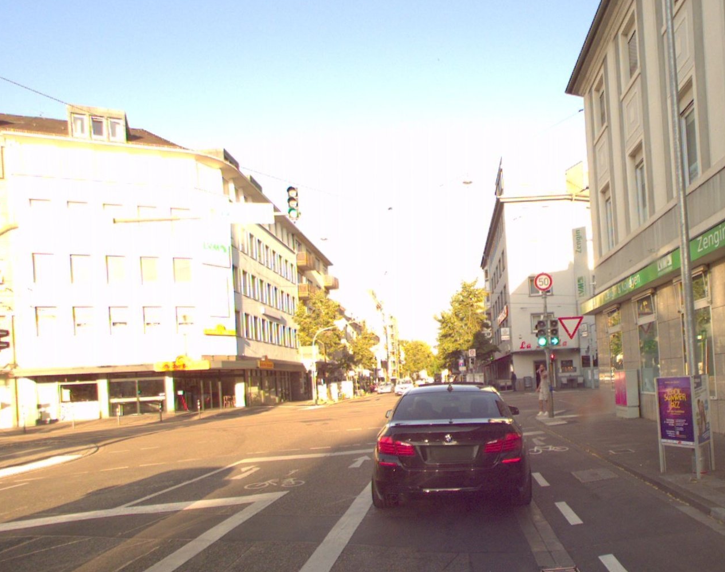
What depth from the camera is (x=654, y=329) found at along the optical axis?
45.5 feet

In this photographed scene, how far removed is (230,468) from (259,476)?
1180mm

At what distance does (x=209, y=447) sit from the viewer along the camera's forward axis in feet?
47.5

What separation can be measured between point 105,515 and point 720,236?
987 centimetres

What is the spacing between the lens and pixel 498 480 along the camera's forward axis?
5.45 metres

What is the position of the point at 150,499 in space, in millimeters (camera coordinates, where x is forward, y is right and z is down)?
(7852, -2860, 2915)

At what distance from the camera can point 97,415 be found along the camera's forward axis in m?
35.1

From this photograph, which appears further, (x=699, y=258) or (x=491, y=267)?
(x=491, y=267)

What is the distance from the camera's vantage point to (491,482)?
546cm

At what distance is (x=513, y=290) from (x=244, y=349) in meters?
21.9

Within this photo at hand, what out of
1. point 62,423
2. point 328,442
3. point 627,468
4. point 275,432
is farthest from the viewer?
point 62,423

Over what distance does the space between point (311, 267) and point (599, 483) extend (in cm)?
5218

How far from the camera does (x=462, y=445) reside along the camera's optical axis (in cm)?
558

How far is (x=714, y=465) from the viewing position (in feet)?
21.3

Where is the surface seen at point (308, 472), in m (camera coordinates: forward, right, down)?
(9.39, -0.90, 3.15)

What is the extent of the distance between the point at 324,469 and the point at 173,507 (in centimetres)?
289

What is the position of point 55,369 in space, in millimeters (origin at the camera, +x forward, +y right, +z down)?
(33304, -16401, 4783)

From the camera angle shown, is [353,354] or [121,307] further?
[353,354]

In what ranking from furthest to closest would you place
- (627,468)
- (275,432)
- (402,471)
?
1. (275,432)
2. (627,468)
3. (402,471)

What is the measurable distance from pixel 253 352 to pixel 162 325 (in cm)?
729

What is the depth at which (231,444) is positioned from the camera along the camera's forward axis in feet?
49.1

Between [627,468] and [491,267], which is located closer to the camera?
[627,468]

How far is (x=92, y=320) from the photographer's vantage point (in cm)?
3598
